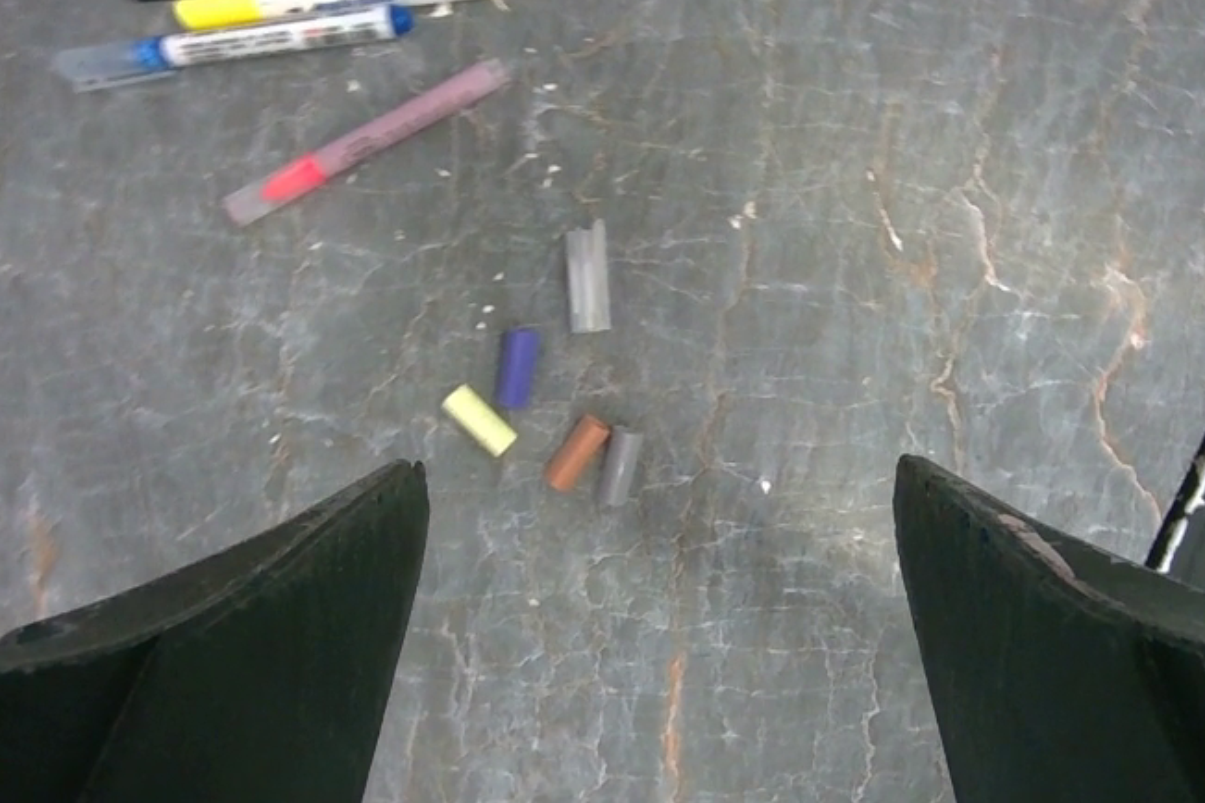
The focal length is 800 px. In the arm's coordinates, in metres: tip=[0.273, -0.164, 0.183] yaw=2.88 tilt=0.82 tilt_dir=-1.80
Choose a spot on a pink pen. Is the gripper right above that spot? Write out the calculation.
Pink pen: at (478, 82)
Going straight down, the gripper lands at: (677, 393)
Gap right in the picture ≈ -0.073 m
Gap up in the picture ≈ 0.119 m
Picture right, in the arm's axes = (cos(yaw), sin(yaw)) = (cos(2.88), sin(2.88)) = (-0.966, 0.259)
Picture up, in the arm's axes = (-sin(yaw), cos(yaw)) = (-0.259, -0.966)
Move = gap right × picture right + gap up × picture up = -0.073 × (-0.966, 0.259) + 0.119 × (-0.259, -0.966) = (0.040, -0.134) m
Goal = tip + move = (0.273, -0.164) + (0.040, -0.134) = (0.313, -0.298) m
Length of the move = √(0.040² + (-0.134)²) = 0.140 m
Lined up (within 0.02 m)? 0.140 ≥ 0.02, so no
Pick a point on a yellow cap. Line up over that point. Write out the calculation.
Yellow cap: at (211, 12)
Going straight down, the gripper lands at: (677, 393)
Gap right in the picture ≈ -0.173 m
Gap up in the picture ≈ 0.146 m
Picture right, in the arm's axes = (cos(yaw), sin(yaw)) = (cos(2.88), sin(2.88)) = (-0.966, 0.259)
Picture up, in the arm's axes = (-sin(yaw), cos(yaw)) = (-0.259, -0.966)
Move = gap right × picture right + gap up × picture up = -0.173 × (-0.966, 0.259) + 0.146 × (-0.259, -0.966) = (0.129, -0.186) m
Goal = tip + move = (0.273, -0.164) + (0.129, -0.186) = (0.402, -0.350) m
Length of the move = √(0.129² + (-0.186)²) = 0.226 m
Lined up before moving (within 0.02 m)? 0.226 ≥ 0.02, so no
